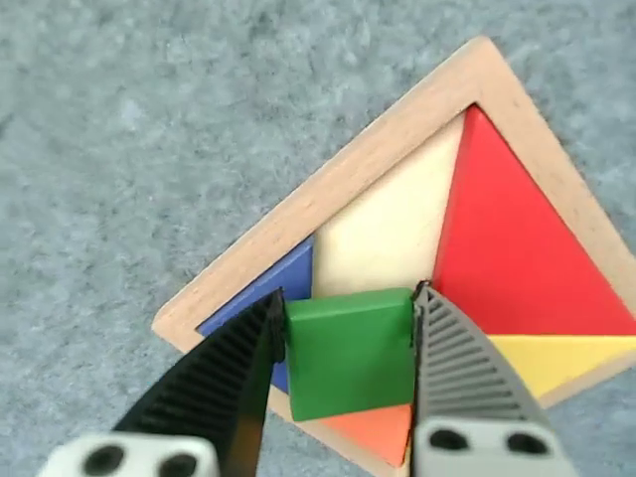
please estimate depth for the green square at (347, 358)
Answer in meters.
0.129

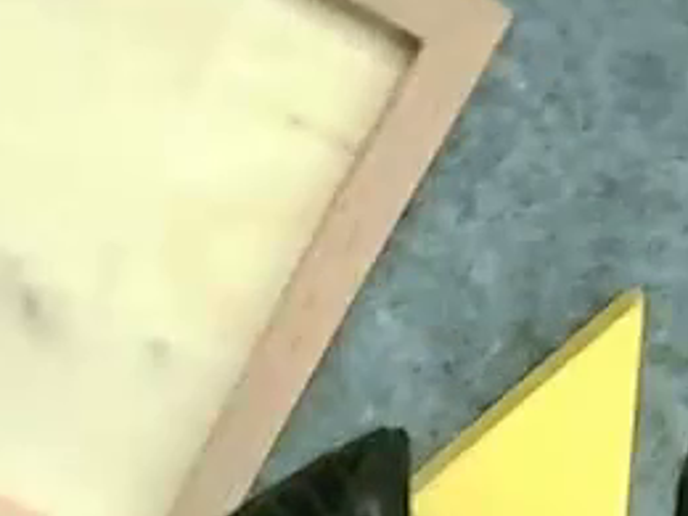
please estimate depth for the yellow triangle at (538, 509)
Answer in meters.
0.195

